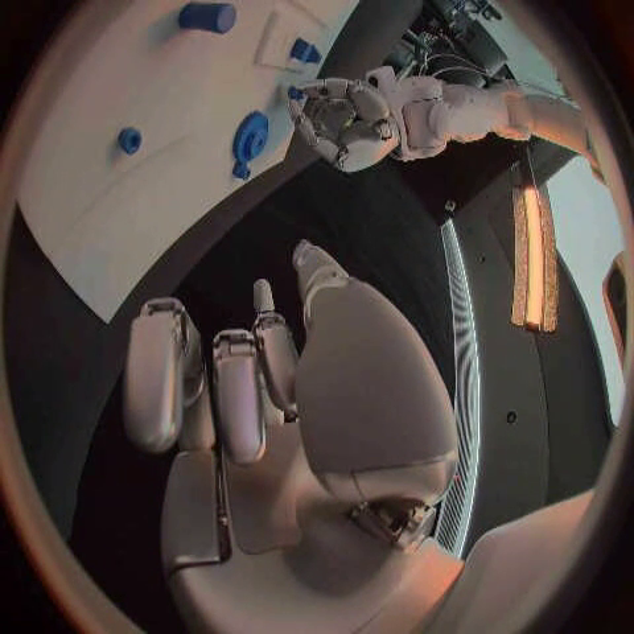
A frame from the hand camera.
Determine the distance from the surface at (226, 189) to the surface at (242, 143). Answer in mm. Answer in JSON. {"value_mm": 70}
I wonder if the surface at (193, 159) is further away from the camera than the surface at (218, 192). Answer in JSON. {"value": false}
Who is nearer to the camera, the surface at (242, 143) or the surface at (226, 189)? Answer in JSON. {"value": "surface at (242, 143)"}
Quick one: how much further out is the surface at (194, 192) than the surface at (209, 139) (mm)? Answer in JSON. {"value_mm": 33}
Is the surface at (184, 190) in excess of 76 millimeters from the lens? Answer in JSON. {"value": true}
